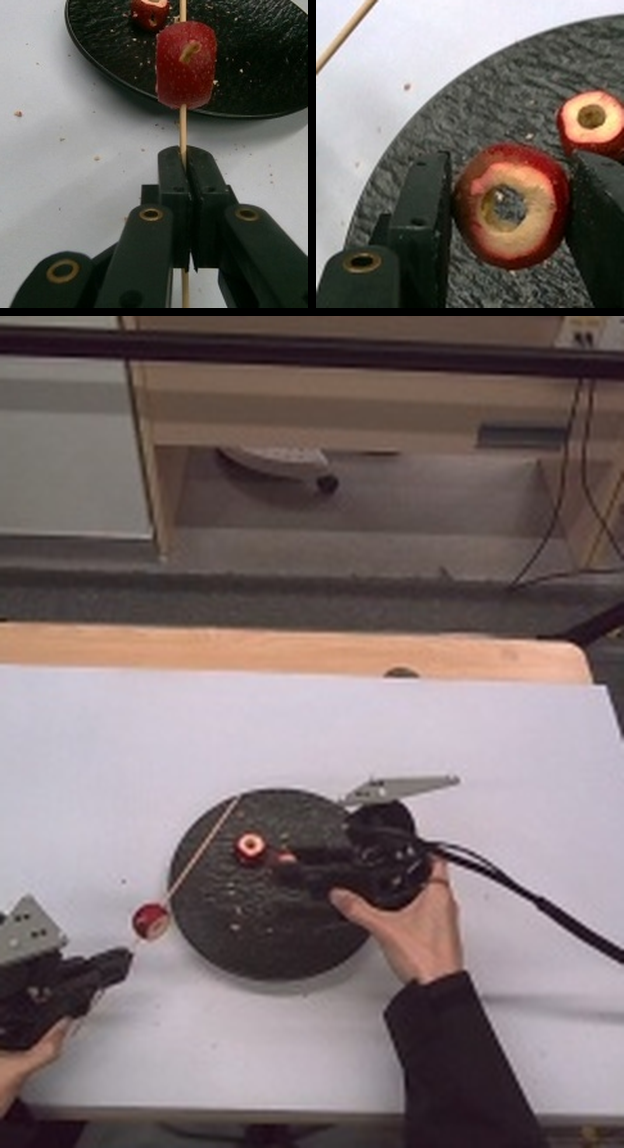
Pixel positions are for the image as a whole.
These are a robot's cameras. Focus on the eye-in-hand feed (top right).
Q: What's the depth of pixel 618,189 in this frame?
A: That's 8.1 cm.
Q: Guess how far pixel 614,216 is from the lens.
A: The depth is 7.6 cm.
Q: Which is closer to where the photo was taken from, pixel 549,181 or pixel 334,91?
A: Pixel 549,181 is the nearer one.
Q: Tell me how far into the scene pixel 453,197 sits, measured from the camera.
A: The camera is 9.2 cm from pixel 453,197.
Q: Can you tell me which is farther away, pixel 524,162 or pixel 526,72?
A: Pixel 526,72 is the more distant one.
